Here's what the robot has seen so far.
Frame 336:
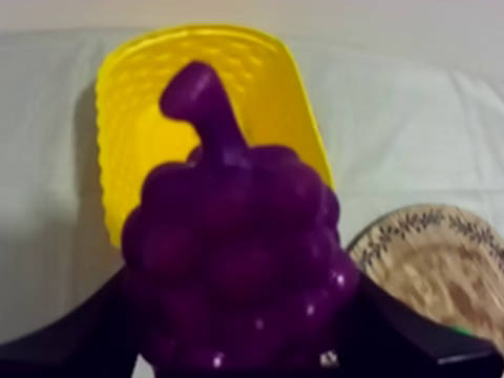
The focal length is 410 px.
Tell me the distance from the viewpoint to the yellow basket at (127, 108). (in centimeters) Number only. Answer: 41.2
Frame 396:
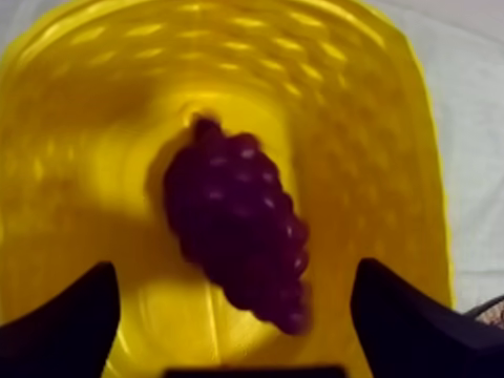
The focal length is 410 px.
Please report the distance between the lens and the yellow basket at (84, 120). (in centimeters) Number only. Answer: 21.4
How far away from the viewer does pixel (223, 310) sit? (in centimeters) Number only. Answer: 24.9
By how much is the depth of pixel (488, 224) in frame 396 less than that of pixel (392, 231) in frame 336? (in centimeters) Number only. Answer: 15.9
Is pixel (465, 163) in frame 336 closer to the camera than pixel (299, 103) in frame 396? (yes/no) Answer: No
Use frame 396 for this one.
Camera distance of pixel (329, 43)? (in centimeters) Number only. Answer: 20.0
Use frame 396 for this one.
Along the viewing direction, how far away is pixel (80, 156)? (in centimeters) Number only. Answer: 22.0
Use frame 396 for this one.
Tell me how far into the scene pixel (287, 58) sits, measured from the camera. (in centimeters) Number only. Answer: 22.1
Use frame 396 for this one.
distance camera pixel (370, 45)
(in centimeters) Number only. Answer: 18.2
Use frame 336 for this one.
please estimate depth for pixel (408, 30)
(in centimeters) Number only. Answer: 51.1
